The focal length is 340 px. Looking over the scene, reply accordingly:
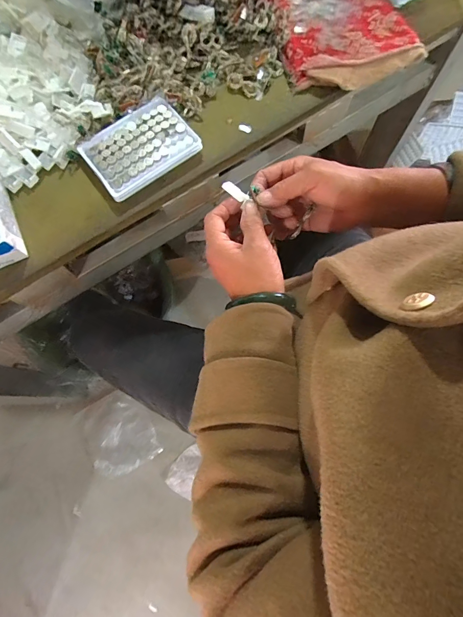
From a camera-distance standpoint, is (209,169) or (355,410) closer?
(355,410)

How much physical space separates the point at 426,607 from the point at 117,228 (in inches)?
16.52

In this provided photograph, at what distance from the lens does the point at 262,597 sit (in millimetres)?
189

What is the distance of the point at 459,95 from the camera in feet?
2.84

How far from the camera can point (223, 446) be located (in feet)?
0.86

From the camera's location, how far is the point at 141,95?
42.0 cm

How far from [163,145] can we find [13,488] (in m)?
1.10

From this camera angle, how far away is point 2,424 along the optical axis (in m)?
1.05

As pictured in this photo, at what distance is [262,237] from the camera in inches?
12.75

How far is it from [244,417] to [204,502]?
2.80 inches

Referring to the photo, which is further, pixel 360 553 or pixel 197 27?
pixel 197 27

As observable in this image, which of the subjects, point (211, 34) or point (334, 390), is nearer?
point (334, 390)

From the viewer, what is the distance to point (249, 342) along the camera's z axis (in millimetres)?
289

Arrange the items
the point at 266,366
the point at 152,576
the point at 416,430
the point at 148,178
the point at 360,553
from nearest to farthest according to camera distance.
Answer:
the point at 360,553
the point at 416,430
the point at 266,366
the point at 148,178
the point at 152,576

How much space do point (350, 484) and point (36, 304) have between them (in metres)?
0.51

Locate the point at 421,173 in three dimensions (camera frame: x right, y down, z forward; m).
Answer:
(0.180, -0.128, 0.318)

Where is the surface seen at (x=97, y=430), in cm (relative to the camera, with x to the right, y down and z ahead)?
(-38.5, 35.2, 96.6)

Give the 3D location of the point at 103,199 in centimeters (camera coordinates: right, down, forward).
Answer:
(-15.9, -13.5, 41.7)

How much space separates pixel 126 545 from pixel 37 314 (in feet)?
2.52

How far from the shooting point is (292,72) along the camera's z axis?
1.466 feet

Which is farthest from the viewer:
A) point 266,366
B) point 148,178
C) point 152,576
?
point 152,576

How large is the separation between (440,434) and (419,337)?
0.154 feet

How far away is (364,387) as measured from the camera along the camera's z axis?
160mm
